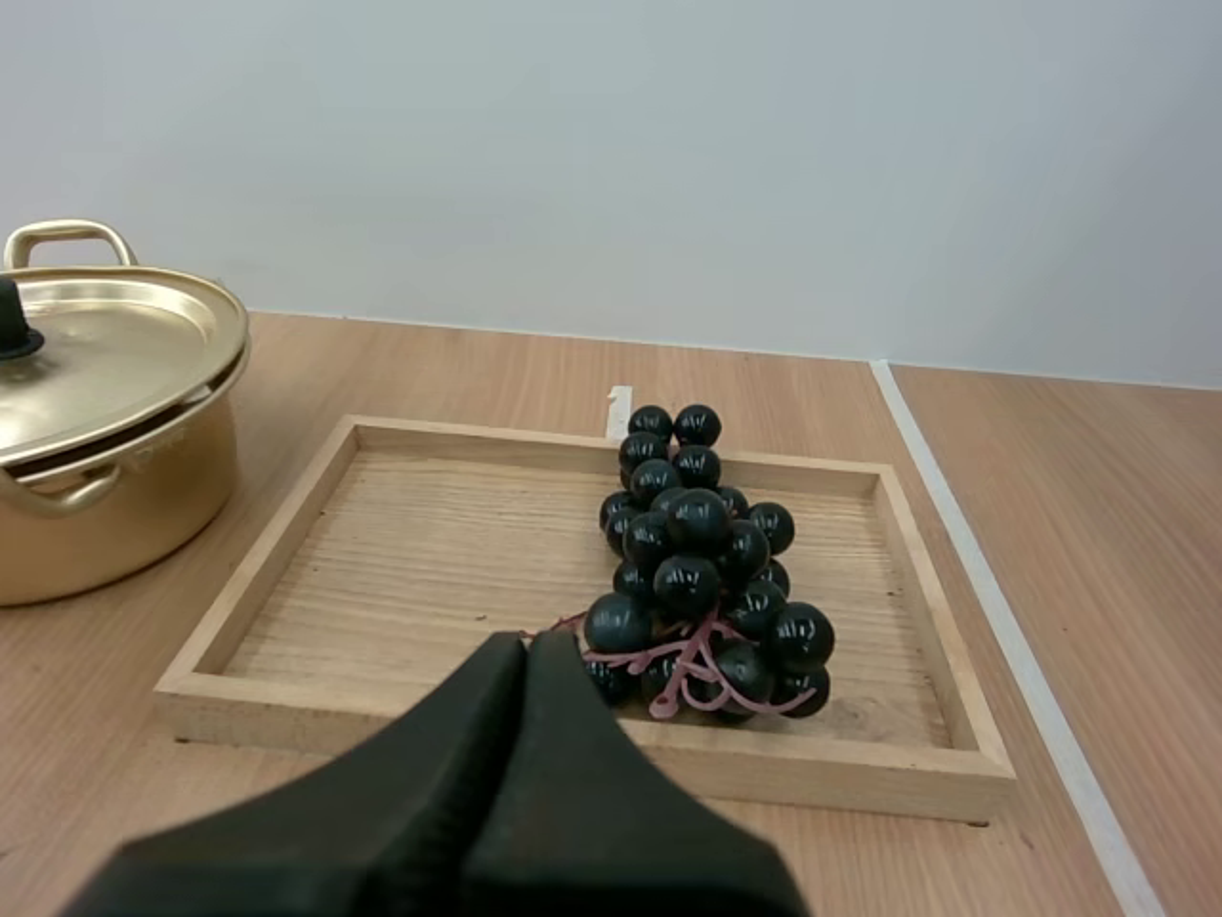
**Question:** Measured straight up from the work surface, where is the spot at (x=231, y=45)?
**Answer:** About 157 millimetres.

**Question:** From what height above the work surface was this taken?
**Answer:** About 220 millimetres.

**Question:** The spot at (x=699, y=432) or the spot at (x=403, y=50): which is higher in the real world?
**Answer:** The spot at (x=403, y=50).

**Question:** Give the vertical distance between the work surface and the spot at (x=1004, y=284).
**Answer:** About 59 millimetres.

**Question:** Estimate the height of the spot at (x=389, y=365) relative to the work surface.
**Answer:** About 0 millimetres.

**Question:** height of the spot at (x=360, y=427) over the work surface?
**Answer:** About 22 millimetres.

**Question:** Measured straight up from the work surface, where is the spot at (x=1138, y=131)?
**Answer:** About 149 millimetres.

